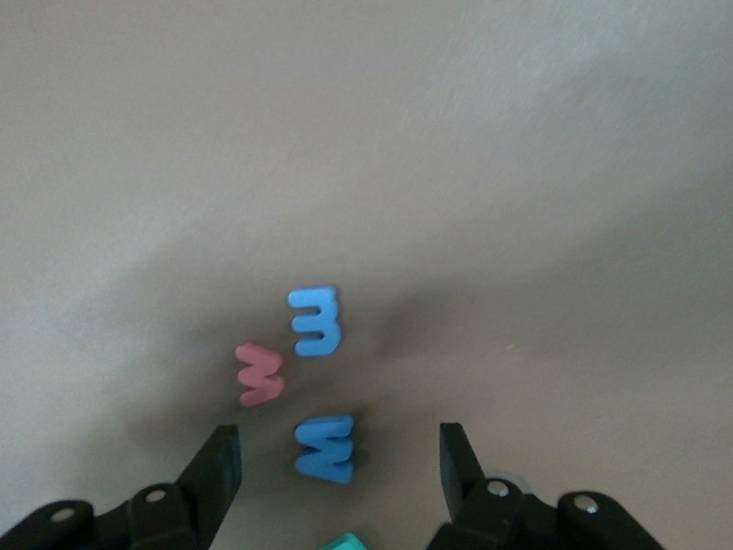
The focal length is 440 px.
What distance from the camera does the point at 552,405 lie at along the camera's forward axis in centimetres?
23.6

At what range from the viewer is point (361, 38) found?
0.214 meters

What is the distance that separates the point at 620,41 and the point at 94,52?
26.2cm

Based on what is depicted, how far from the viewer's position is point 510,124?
0.213 meters

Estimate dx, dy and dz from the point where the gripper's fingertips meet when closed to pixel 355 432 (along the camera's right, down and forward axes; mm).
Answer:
(3, 30, 90)

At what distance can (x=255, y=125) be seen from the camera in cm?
22.8

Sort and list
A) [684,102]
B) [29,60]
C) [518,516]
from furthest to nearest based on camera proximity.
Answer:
[29,60] → [684,102] → [518,516]

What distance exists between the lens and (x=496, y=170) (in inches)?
8.56

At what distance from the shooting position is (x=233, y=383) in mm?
258

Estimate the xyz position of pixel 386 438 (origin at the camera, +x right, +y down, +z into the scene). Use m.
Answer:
(0.010, 0.092, 0.252)

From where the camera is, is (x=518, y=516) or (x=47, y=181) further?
(x=47, y=181)

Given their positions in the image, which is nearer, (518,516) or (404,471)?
(518,516)

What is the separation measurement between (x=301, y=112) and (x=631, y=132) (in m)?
0.159

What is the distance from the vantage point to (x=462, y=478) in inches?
4.62

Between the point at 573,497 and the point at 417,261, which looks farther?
the point at 417,261

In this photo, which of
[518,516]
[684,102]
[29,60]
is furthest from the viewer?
[29,60]

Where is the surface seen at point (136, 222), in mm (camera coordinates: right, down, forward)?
(-130, -30, 247)

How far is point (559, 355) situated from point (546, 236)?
0.063 m

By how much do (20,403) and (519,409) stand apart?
307 millimetres

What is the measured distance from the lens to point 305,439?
250 mm

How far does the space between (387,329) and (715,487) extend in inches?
7.54

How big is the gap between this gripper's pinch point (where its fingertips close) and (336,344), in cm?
7.7

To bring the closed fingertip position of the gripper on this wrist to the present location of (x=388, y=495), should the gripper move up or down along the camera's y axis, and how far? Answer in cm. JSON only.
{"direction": "down", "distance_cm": 6.9}

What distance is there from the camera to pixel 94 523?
0.341ft

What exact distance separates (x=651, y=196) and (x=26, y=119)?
13.01 inches

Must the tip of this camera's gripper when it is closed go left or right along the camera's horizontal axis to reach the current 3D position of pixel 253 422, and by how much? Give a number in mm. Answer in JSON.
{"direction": "left", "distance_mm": 57}

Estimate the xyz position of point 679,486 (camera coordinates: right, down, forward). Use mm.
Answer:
(166, 112, 235)
